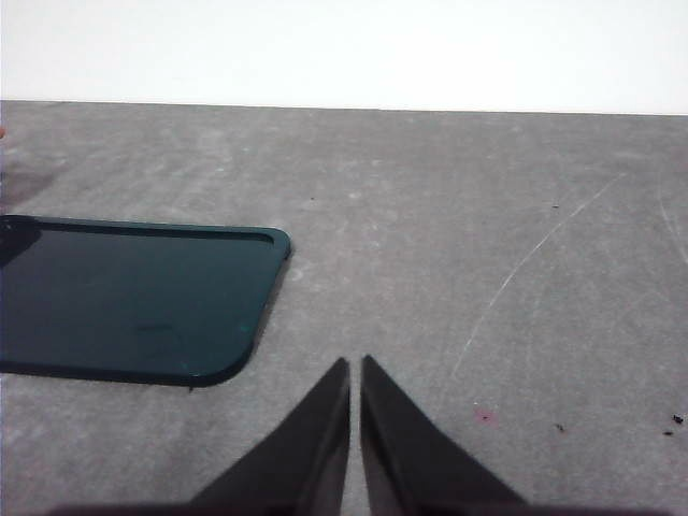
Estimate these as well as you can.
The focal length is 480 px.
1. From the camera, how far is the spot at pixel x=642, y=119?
65.5 centimetres
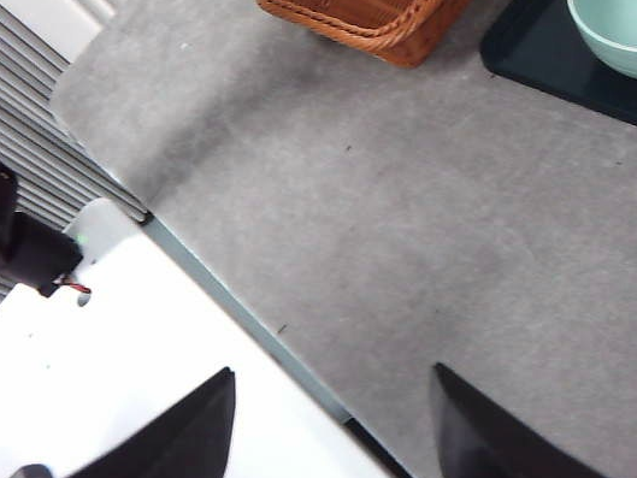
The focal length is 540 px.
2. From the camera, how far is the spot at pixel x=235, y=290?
43.5 centimetres
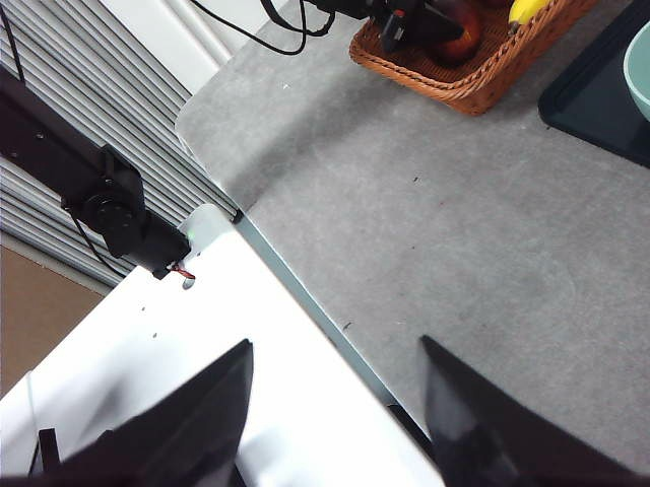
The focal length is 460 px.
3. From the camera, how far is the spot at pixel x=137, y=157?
143.6 centimetres
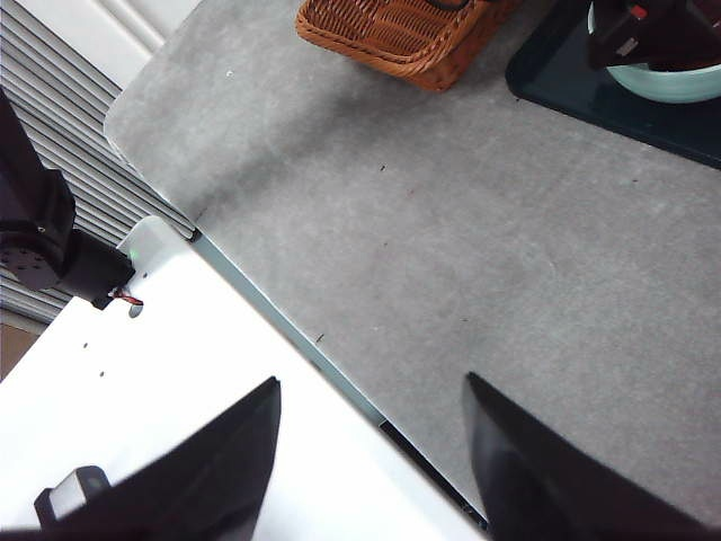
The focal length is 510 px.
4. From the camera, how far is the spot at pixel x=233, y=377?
42.2 centimetres
